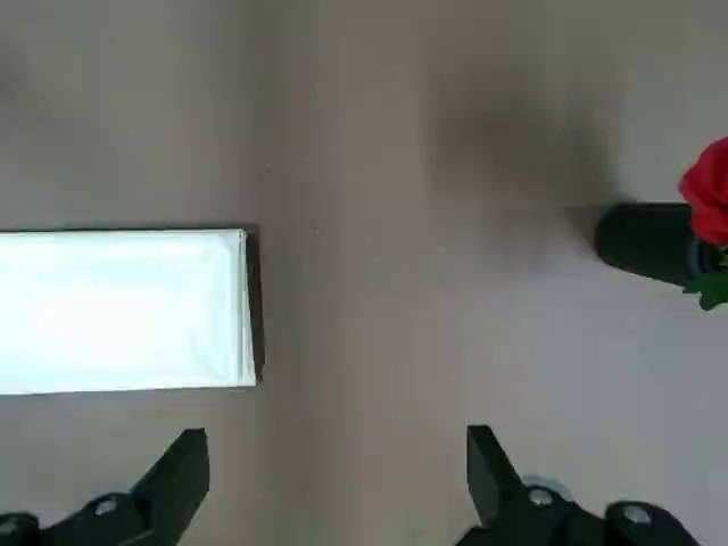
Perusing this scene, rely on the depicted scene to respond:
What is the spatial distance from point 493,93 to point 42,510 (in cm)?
93.8

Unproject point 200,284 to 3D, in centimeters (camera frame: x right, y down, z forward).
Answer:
(-23.8, 1.4, 63.5)

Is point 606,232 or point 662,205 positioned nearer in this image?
point 662,205

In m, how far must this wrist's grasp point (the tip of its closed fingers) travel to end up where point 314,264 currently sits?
0.499

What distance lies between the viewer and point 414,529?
0.714 metres

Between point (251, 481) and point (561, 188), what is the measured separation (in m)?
0.652

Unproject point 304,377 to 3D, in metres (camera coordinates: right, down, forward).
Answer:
(-0.093, 0.156, 0.672)

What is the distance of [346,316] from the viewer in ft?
2.159

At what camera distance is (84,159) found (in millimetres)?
616

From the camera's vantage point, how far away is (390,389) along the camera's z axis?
0.676 meters

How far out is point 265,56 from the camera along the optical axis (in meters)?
0.598

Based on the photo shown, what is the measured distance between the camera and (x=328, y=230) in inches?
25.11

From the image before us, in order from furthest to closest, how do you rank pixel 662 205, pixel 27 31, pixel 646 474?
pixel 646 474, pixel 27 31, pixel 662 205

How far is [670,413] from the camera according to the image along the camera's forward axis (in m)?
0.690

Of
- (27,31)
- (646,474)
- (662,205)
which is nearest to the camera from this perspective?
(662,205)

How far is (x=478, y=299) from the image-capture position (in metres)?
0.657

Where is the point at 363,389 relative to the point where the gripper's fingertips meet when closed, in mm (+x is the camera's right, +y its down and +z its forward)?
(5, 121, 520)

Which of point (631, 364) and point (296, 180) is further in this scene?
point (631, 364)

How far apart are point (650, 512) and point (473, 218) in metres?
0.572

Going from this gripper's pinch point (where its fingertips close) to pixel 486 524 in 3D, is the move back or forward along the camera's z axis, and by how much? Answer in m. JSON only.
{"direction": "back", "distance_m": 0.034}

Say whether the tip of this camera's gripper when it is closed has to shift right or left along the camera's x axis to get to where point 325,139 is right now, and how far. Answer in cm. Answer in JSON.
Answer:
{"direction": "left", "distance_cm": 4.7}

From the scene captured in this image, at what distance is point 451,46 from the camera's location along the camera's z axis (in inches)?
23.61

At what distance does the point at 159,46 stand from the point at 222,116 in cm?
12.2

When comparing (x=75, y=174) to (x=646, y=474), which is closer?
(x=75, y=174)

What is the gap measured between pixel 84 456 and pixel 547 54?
3.001ft

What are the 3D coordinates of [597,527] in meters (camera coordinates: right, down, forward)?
(0.050, 0.054, 0.094)

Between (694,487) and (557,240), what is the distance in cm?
47.3
